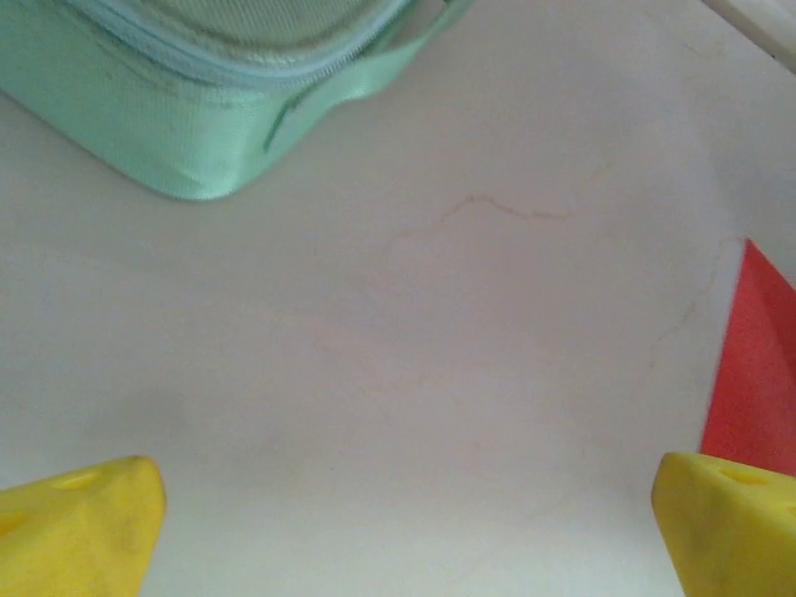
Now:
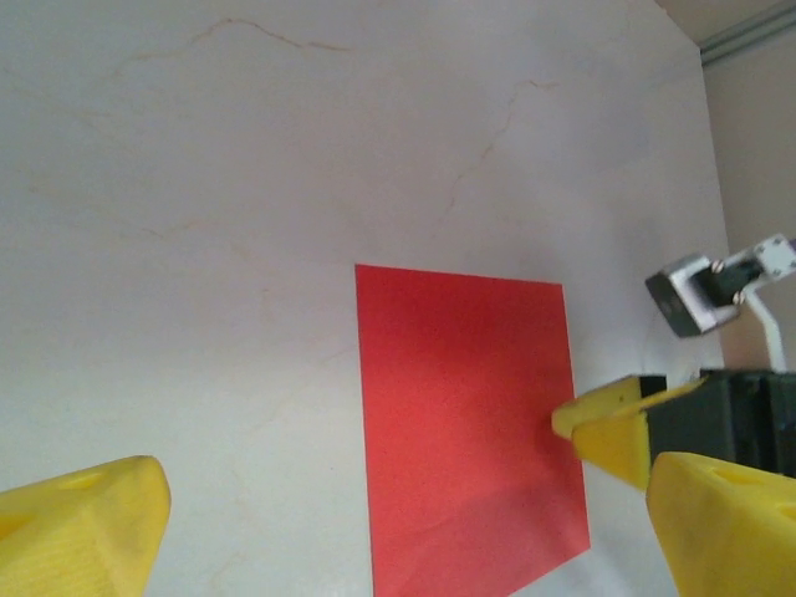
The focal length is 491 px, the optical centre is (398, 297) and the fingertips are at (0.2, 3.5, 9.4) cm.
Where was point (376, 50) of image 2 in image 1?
[588, 215]
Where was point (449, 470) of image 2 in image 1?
out of view
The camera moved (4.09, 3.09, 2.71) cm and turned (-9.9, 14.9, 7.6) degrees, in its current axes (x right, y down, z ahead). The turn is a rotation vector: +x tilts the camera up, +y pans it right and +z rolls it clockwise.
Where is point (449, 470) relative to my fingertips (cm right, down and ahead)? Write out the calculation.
In image 1: out of view, so can't triangulate
Estimated depth ~ 27.8 cm
Right of the camera = (x - centre x) * depth / focal length = (449 - 398) * 27.8 / 491 = 2.9 cm
Down from the camera = (y - centre y) * depth / focal length = (470 - 297) * 27.8 / 491 = 9.8 cm
Offset = (right, down, depth) - fingertips = (2.9, 9.8, 27.8) - (0.2, 3.5, 9.4) = (2.7, 6.3, 18.4) cm
Between the fingers? no
